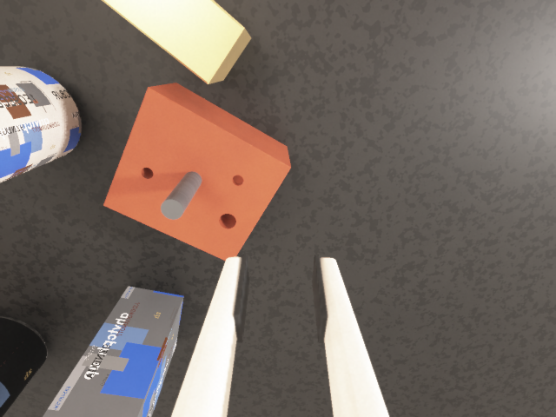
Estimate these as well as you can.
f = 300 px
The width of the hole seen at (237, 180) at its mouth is 0.6cm.
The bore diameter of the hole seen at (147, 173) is 0.6cm.
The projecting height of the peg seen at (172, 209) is 3.6cm.
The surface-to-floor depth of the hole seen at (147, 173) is 0.8cm.
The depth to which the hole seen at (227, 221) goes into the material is 1.2cm.
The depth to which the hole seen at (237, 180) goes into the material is 0.4cm.
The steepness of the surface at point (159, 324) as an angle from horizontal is 90°.
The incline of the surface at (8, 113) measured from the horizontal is 90°.
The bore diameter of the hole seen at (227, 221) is 0.9cm.
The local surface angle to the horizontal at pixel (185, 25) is 0°.
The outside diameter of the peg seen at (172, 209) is 0.9cm.
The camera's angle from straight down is 25°.
